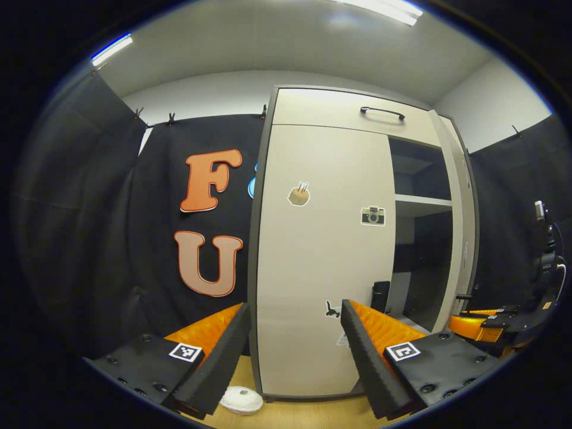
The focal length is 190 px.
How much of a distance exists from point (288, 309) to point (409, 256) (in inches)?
19.98

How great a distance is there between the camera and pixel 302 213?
33.3 cm

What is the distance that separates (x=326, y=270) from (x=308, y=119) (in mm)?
351

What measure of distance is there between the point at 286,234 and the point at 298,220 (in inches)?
1.35

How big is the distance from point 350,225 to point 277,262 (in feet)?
0.487

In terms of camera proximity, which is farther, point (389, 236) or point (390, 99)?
point (390, 99)

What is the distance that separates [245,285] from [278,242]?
1.627 feet

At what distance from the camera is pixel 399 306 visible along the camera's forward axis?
0.548 meters

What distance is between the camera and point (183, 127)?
0.835m

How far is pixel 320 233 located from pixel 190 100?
1.903 m

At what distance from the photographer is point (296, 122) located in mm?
367

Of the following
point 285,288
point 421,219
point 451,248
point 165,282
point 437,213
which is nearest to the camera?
point 285,288

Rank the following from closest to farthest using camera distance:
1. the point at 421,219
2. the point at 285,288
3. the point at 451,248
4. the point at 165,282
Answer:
the point at 285,288 < the point at 451,248 < the point at 421,219 < the point at 165,282

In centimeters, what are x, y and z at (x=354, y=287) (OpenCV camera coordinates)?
(12.3, 15.1, 30.6)

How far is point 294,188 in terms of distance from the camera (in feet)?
1.120

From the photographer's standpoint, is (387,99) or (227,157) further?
(227,157)

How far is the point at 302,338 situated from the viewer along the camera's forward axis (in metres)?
0.298

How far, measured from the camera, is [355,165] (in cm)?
34.1

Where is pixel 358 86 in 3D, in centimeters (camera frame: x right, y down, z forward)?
(77.4, -160.8, 152.1)

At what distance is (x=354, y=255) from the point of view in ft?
1.035

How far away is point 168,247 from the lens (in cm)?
71.7

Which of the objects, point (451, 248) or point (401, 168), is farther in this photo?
point (401, 168)

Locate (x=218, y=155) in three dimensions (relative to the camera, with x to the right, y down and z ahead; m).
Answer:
(-0.303, -0.299, 0.783)
